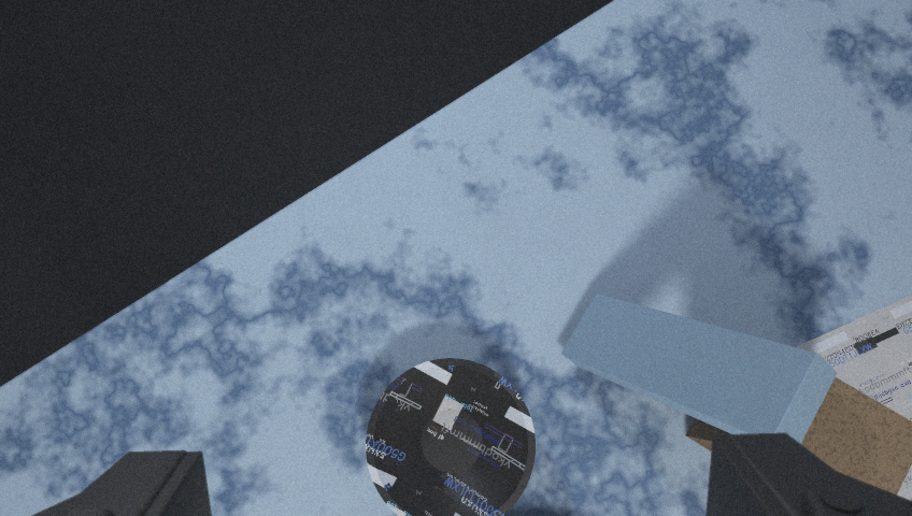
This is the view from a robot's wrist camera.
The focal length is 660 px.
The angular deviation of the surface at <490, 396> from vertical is 46 deg.
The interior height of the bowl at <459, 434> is 1.1 in.
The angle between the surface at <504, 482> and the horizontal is 45 deg.
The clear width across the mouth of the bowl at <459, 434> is 4.0 in.
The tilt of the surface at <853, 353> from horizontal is 0 deg.
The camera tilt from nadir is 12 deg.
